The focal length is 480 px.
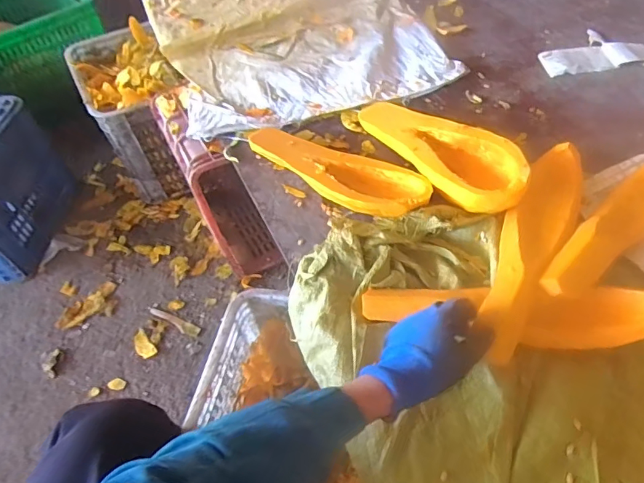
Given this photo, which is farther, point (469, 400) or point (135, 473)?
point (469, 400)

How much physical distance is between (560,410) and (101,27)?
177.7 centimetres

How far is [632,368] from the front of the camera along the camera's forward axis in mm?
518

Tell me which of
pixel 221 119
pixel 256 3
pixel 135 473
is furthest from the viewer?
pixel 256 3

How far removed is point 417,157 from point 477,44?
0.46 meters

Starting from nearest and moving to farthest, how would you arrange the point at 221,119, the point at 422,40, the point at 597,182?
the point at 597,182 → the point at 221,119 → the point at 422,40

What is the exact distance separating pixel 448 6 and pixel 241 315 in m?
0.88

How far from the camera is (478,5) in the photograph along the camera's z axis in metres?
1.15

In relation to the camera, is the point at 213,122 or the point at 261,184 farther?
the point at 213,122

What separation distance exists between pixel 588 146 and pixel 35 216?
1.34m

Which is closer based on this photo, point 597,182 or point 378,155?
point 597,182

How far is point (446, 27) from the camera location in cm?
109.1

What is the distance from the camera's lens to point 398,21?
44.46 inches

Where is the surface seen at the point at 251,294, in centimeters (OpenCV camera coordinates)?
(-10.9, 8.6, 78.4)

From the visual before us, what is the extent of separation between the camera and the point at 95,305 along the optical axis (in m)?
1.20

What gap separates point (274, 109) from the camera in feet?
3.20

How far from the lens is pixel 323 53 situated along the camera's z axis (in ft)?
3.57

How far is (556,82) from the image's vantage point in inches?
36.34

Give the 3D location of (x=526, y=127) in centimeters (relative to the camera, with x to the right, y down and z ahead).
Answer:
(37.7, -21.0, 85.1)

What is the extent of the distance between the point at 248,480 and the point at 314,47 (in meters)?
0.96

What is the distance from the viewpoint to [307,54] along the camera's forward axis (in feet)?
3.60

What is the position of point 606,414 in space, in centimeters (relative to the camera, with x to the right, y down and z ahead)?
(32.2, 19.5, 49.9)

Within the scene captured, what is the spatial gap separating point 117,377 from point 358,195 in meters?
0.70
